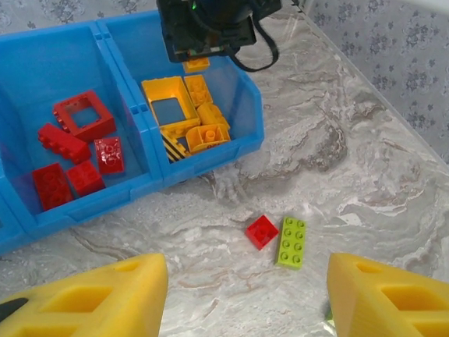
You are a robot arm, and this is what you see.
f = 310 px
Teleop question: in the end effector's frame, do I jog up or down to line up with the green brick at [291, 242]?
Down.

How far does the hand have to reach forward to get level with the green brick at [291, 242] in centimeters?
Around 24.4 cm.

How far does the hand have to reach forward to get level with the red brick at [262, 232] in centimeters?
Around 25.1 cm.

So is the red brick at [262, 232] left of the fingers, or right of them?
Right.

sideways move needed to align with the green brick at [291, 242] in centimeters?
6.0 cm right.

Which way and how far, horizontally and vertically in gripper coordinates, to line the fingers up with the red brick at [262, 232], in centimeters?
2.1 cm right, then 19.3 cm down.

